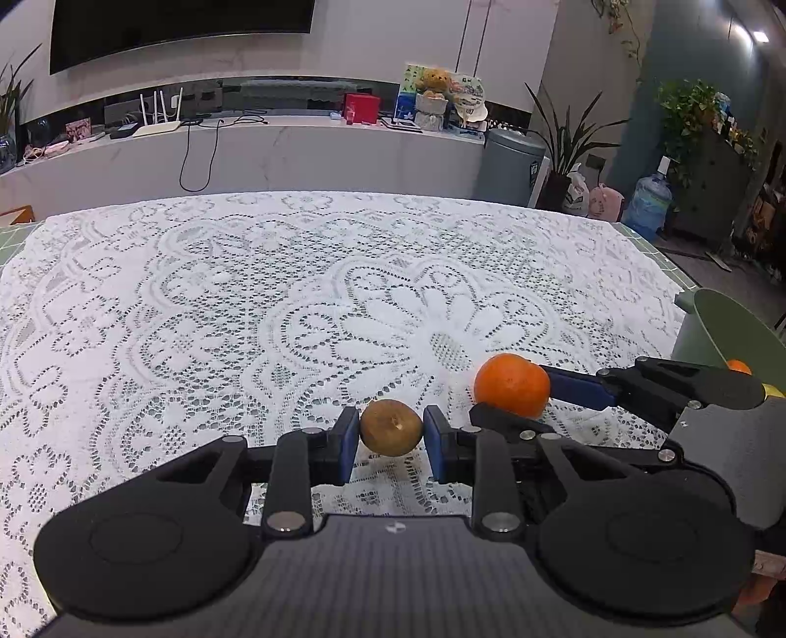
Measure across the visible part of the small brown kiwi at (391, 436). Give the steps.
Real size ≈ 2.4 cm
Opposite edges: (391, 399), (391, 457)
Size in the image = 457 - 399 = 58 px
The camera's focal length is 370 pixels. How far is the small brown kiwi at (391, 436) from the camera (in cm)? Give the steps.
Depth = focal length · real size / size in the image = 370 · 2.4 / 58 = 15.3 cm
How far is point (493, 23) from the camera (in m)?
1.27
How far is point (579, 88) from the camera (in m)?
1.57
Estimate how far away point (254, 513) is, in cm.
14.4
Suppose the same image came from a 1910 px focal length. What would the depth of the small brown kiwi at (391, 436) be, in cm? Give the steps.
Depth = focal length · real size / size in the image = 1910 · 2.4 / 58 = 79.0 cm
